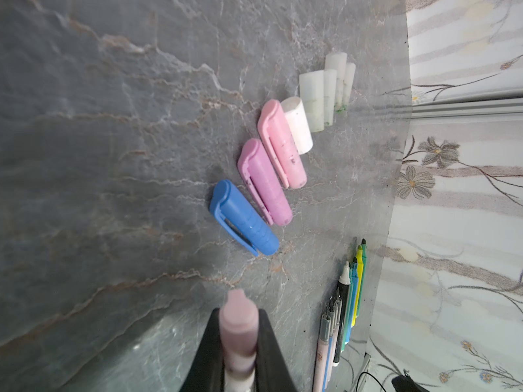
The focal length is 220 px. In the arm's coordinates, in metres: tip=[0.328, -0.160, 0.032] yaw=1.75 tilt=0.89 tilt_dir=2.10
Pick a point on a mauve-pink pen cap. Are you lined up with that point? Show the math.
Mauve-pink pen cap: pixel (256, 169)
Spot straight below the gripper: (202, 297)
Error right in the picture ≈ 0.029 m
Error up in the picture ≈ 0.058 m
Picture right, in the arm's axes = (cos(yaw), sin(yaw)) = (cos(1.75), sin(1.75)) = (-0.178, 0.984)
Picture up, in the arm's axes = (-sin(yaw), cos(yaw)) = (-0.984, -0.178)
Move = error right × picture right + error up × picture up = 0.029 × (-0.178, 0.984) + 0.058 × (-0.984, -0.178) = (-0.062, 0.018) m
New position = tip + move = (0.328, -0.160) + (-0.062, 0.018) = (0.266, -0.142) m
Length of the move = √((-0.062)² + 0.018²) = 0.065 m
Lined up (within 0.02 m)? 0.065 ≥ 0.02, so no
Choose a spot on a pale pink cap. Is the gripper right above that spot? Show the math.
Pale pink cap: pixel (238, 316)
Spot straight below the gripper: (202, 297)
Error right in the picture ≈ -0.014 m (measured in the arm's xy plane; from this camera angle, the point appears right of the landing spot)
Error up in the picture ≈ 0.017 m (measured in the arm's xy plane; from this camera angle, the point appears below the landing spot)
Picture right, in the arm's axes = (cos(yaw), sin(yaw)) = (cos(1.75), sin(1.75)) = (-0.178, 0.984)
Picture up, in the arm's axes = (-sin(yaw), cos(yaw)) = (-0.984, -0.178)
Move = error right × picture right + error up × picture up = -0.014 × (-0.178, 0.984) + 0.017 × (-0.984, -0.178) = (-0.014, -0.017) m
New position = tip + move = (0.328, -0.160) + (-0.014, -0.017) = (0.314, -0.177) m
Length of the move = √((-0.014)² + (-0.017)²) = 0.022 m
Lined up (within 0.02 m)? 0.022 ≥ 0.02, so no
